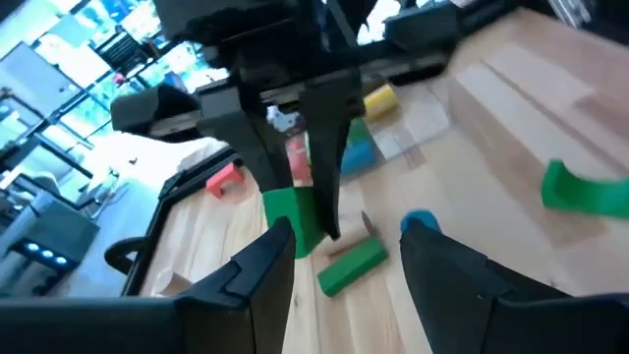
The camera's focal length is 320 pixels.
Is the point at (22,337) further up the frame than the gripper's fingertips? no
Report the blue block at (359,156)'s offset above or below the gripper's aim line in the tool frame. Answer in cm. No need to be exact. down 6 centimeters
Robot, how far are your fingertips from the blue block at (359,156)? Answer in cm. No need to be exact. 31 centimeters
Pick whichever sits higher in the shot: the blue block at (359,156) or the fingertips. the blue block at (359,156)
